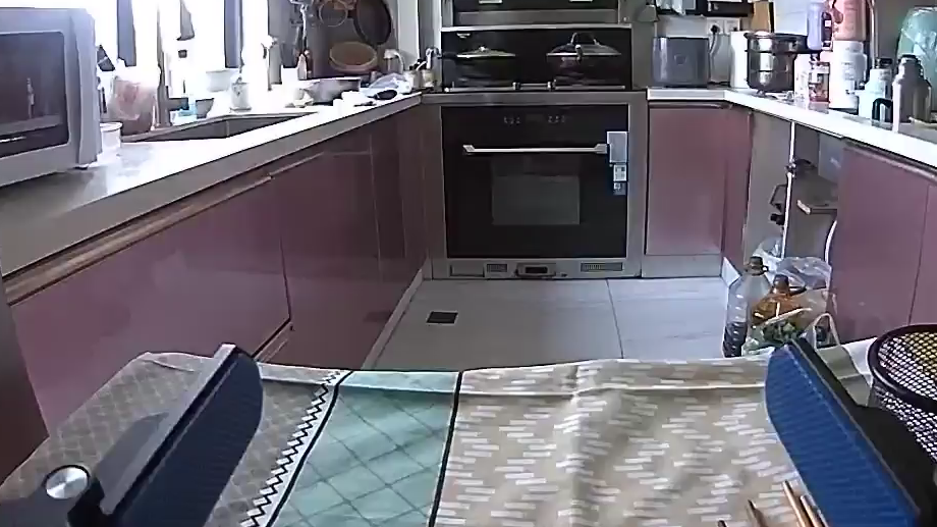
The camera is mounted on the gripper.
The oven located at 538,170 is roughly eighty-two centimetres across.
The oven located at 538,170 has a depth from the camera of two hundred fifty-five centimetres.
